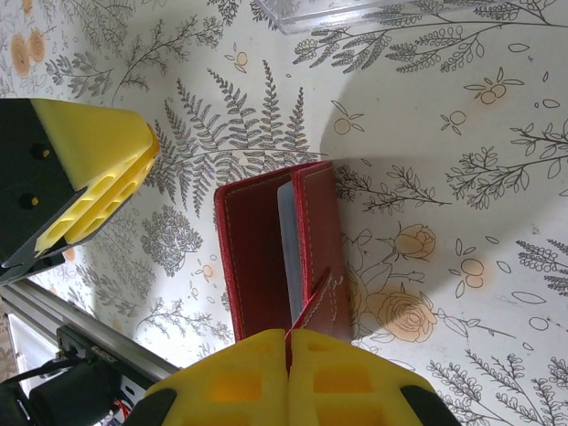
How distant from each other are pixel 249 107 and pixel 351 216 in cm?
8.6

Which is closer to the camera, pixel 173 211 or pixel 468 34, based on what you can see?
pixel 468 34

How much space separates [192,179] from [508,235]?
18.8 centimetres

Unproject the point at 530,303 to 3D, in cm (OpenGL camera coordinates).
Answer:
(10.1, -3.7, -14.5)

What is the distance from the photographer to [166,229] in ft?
0.907

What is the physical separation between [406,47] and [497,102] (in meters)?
0.043

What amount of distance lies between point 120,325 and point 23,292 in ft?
0.827

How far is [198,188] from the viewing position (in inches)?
9.64

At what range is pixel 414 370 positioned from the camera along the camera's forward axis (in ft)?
0.593

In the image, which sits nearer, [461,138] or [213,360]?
[213,360]

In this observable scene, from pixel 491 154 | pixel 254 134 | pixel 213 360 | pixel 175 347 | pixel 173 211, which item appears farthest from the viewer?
pixel 175 347

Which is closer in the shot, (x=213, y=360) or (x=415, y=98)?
(x=213, y=360)

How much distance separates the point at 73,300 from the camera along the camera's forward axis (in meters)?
0.408

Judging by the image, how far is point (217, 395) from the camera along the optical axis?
69 millimetres

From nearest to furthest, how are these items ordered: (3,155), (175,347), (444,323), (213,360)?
(213,360) < (3,155) < (444,323) < (175,347)

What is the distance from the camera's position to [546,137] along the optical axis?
130mm

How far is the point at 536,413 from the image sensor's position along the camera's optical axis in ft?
0.500

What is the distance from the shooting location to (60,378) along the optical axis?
0.352 metres

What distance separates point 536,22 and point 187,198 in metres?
0.211

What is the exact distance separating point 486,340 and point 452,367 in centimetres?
2.2

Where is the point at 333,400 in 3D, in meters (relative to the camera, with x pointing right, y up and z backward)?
(0.008, -0.031, -0.059)

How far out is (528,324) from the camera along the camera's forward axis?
147mm

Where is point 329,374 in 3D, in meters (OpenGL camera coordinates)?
(0.009, -0.032, -0.071)
